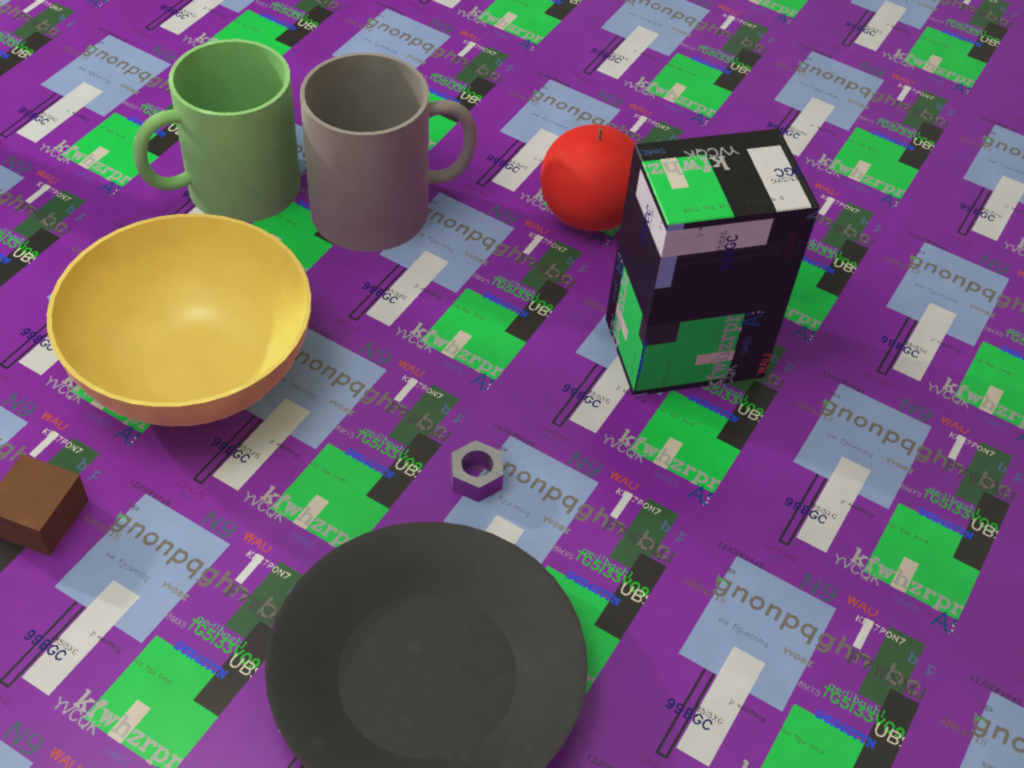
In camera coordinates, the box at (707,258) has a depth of 81.1 cm.
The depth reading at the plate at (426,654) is 77.5 cm.
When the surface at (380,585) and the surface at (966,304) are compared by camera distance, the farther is the surface at (966,304).
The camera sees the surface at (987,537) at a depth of 85.3 cm.
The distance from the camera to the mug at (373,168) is 91.7 cm.
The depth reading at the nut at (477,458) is 85.9 cm.
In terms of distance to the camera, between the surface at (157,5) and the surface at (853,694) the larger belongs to the surface at (157,5).
